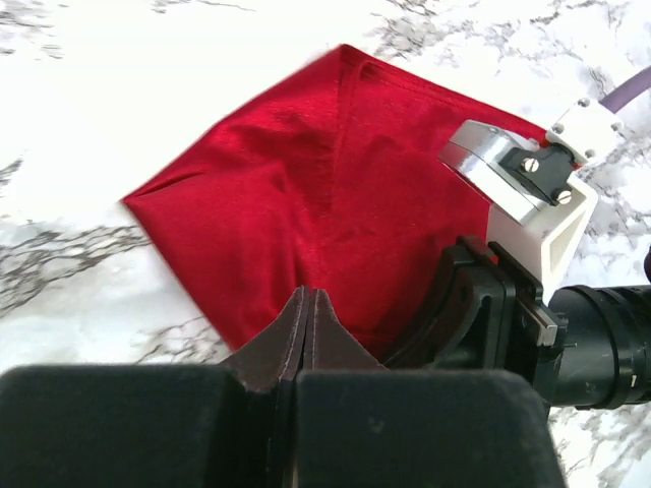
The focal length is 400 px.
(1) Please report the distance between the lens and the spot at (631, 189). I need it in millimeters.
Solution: ~346 millimetres
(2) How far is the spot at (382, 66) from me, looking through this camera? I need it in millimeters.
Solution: ~222 millimetres
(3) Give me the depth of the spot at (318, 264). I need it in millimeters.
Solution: ~222 millimetres
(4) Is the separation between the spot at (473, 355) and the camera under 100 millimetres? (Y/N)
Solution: N
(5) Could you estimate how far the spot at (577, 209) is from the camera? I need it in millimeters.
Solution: ~153 millimetres
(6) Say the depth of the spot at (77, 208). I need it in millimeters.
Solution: ~167 millimetres
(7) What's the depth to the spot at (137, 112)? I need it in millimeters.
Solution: ~173 millimetres
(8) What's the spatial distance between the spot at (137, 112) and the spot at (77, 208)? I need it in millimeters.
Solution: ~49 millimetres
